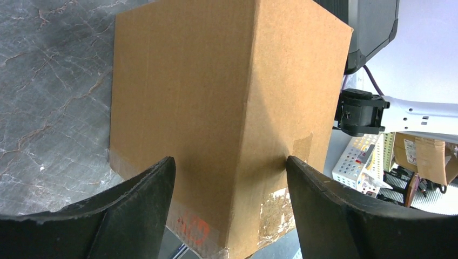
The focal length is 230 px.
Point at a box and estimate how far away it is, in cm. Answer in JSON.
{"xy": [229, 65], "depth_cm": 11.4}
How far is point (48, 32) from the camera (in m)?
0.201
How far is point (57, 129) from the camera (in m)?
0.222
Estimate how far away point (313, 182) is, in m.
0.098
